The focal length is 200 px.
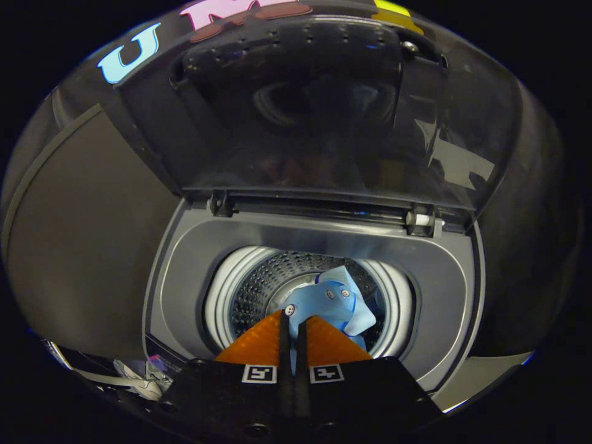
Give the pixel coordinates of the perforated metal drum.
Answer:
[265,283]

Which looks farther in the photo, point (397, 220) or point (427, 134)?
point (397, 220)

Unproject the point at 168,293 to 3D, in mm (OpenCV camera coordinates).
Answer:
(-174, 110, 211)

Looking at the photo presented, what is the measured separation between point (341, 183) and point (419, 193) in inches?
3.35

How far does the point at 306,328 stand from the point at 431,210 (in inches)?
7.76

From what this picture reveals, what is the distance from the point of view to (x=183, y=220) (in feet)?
0.88

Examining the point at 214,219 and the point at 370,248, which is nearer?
the point at 370,248

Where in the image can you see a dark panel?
(80, 234)

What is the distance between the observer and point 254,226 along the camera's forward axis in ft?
0.81

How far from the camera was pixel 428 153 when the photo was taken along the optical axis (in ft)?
0.45

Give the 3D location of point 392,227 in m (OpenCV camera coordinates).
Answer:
(0.108, 0.006, 0.205)

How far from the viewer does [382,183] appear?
0.600 ft

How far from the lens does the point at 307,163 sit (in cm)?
18.4

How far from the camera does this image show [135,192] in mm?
199

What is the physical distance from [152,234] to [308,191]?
231 mm

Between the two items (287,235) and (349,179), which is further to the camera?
(287,235)

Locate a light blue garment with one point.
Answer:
(330, 302)

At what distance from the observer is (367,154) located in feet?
0.52

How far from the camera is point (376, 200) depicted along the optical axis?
0.672ft

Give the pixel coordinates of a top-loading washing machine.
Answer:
[438,271]

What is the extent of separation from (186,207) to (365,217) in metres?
0.27
